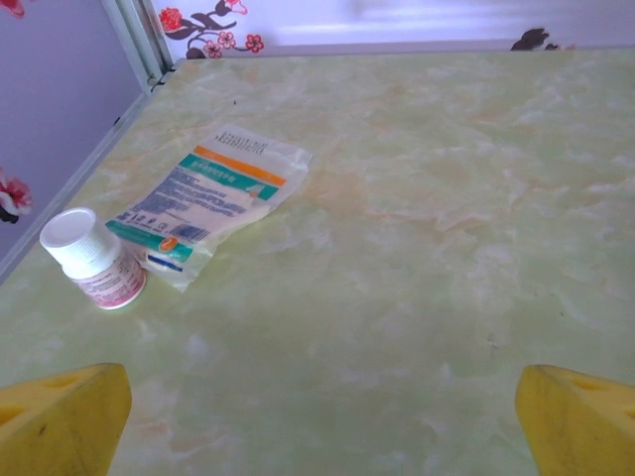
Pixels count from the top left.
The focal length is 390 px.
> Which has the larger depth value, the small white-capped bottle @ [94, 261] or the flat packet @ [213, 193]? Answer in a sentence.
Depth comparison of the small white-capped bottle @ [94, 261] and the flat packet @ [213, 193]: the farther is the flat packet.
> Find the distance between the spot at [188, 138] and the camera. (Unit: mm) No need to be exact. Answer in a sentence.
In this image, the depth of the spot at [188, 138] is roughly 308 mm.
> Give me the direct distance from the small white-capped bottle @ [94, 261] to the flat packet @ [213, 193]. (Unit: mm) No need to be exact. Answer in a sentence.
The segment joining the small white-capped bottle @ [94, 261] and the flat packet @ [213, 193] has a length of 87 mm.
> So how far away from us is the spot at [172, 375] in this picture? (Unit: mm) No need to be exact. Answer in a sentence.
The camera sees the spot at [172, 375] at a depth of 179 mm.
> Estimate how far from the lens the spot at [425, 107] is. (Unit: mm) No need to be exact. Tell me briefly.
The depth at the spot at [425, 107] is 305 mm.
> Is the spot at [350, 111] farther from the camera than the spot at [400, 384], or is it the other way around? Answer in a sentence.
Looking at the spot at [350, 111] and the spot at [400, 384], the one further back is the spot at [350, 111].
